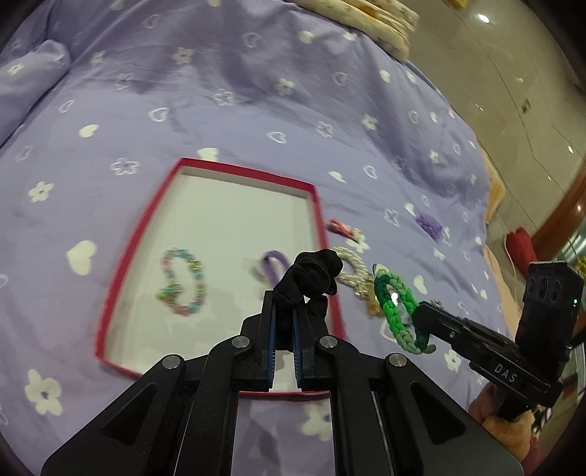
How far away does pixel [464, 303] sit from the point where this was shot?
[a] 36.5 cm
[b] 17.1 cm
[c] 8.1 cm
[a]

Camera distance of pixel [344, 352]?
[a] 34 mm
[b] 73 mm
[b]

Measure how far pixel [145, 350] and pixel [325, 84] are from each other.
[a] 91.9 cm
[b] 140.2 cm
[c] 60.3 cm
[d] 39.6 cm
[c]

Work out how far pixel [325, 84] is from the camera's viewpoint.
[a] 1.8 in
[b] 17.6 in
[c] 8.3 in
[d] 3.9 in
[b]

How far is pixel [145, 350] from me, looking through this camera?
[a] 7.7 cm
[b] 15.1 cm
[b]

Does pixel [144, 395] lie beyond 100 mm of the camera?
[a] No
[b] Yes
[a]

